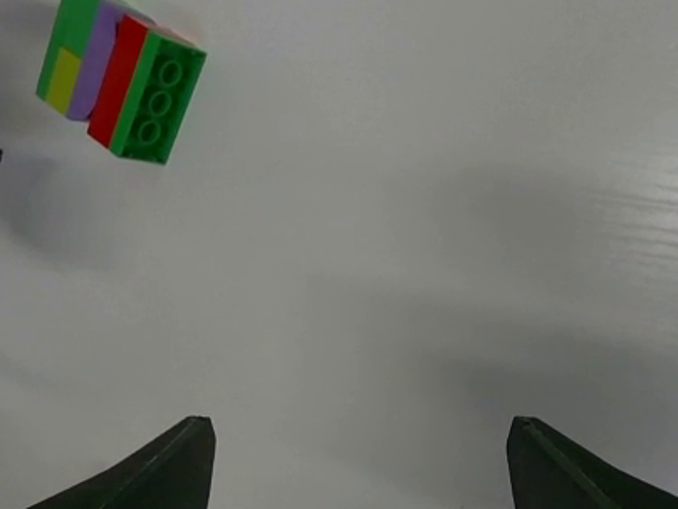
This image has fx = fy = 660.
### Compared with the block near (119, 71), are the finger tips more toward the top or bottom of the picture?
Bottom

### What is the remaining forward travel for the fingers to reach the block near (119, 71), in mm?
232

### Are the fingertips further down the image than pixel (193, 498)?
No

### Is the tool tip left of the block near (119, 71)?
No

